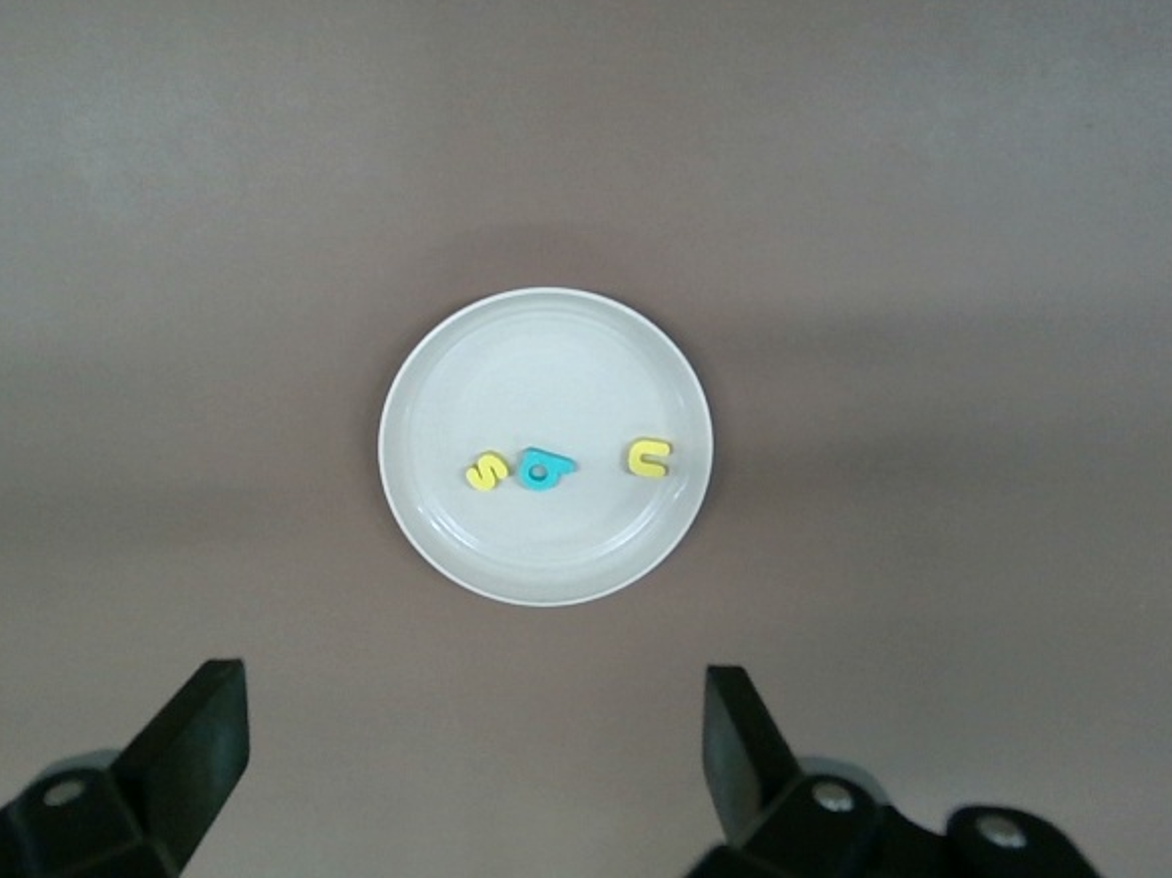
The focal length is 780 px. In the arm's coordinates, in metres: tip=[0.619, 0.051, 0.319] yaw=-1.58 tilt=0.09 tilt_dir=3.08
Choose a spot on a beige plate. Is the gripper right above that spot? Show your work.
Beige plate: at (529, 354)
Where the gripper would land: (513, 390)
Error right in the image: about 0.010 m
Error up in the image: about 0.022 m
Image right, in the arm's axes = (cos(yaw), sin(yaw)) = (cos(-1.58), sin(-1.58)) = (-0.009, -1.000)
Image up, in the arm's axes = (-sin(yaw), cos(yaw)) = (1.000, -0.009)
Move = error right * image right + error up * image up = 0.010 * (-0.009, -1.000) + 0.022 * (1.000, -0.009) = (0.022, -0.010) m
Target = tip + move = (0.619, 0.051) + (0.022, -0.010) = (0.641, 0.041) m
Length of the move = sqrt(0.022^2 + (-0.010)^2) = 0.024 m
Lined up (within 0.02 m)? 0.024 >= 0.02, so no
